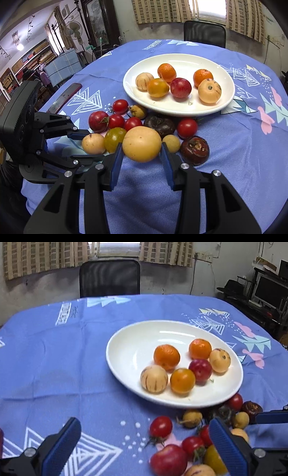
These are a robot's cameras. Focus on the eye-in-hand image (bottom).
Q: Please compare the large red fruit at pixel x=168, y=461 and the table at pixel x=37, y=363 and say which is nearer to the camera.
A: The large red fruit.
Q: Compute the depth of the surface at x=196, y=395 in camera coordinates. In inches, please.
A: 9.7in.
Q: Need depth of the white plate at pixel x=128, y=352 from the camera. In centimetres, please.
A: 32.1cm.
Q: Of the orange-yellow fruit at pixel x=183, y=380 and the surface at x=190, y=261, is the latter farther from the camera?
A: Yes.
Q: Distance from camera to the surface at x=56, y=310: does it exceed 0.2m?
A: Yes.
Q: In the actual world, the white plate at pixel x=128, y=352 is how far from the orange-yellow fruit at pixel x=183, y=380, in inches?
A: 5.2in.
